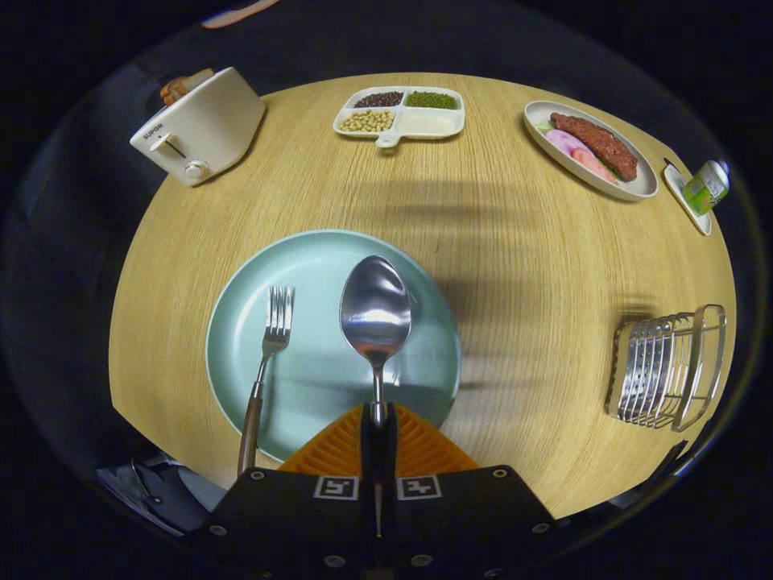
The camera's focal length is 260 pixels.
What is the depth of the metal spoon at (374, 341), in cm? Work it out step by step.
Physical size ≈ 3.2 cm
Endpoints: (348, 341), (404, 341)
Apparent size = 404 − 348 = 56 px
Depth = focal length × physical size ÷ apparent size = 260 × 3.2 ÷ 56 = 14.9 cm
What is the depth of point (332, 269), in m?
0.22
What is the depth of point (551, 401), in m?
0.17
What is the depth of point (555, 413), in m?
0.17
